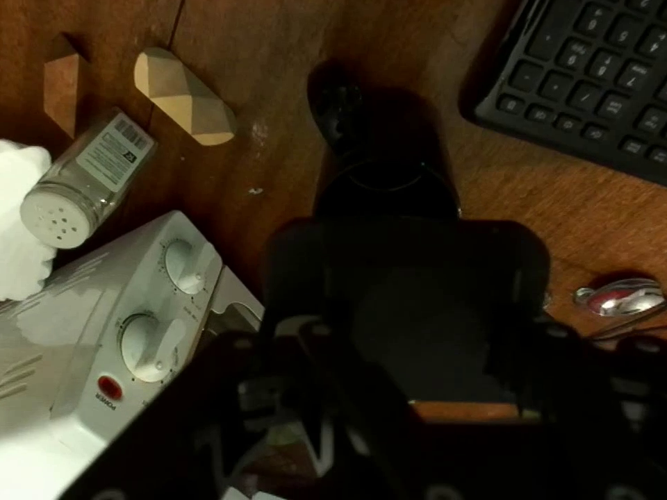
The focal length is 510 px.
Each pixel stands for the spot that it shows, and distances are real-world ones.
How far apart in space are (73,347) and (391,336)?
8.30 inches

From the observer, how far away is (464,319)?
0.495ft

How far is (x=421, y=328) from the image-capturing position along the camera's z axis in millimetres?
152

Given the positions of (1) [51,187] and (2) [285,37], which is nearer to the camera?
(1) [51,187]

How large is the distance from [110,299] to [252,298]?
140 mm

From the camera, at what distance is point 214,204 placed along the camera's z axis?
399mm

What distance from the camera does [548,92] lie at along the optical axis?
0.998ft

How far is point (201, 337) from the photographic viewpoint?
0.362 m

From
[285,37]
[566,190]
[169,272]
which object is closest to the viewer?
[285,37]

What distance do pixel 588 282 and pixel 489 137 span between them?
16.3cm

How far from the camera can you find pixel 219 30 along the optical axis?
0.317 meters

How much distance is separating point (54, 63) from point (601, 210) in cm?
38.6

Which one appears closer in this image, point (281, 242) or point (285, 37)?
point (281, 242)

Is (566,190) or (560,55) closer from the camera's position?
(560,55)

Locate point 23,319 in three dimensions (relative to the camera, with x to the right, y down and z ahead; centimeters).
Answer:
(-22.2, 4.9, 35.6)

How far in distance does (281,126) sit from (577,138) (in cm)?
19.1

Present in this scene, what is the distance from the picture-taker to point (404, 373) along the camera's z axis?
155mm

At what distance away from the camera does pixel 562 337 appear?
0.125 metres

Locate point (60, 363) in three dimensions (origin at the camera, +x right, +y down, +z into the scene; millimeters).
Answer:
(-152, 63, 278)

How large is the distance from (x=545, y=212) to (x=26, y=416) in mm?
360

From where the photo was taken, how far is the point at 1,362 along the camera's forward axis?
12.66 inches

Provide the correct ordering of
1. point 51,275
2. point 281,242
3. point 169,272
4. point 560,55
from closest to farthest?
point 281,242 → point 560,55 → point 169,272 → point 51,275

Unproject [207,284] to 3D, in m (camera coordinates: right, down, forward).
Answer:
(-0.094, 0.026, 0.374)
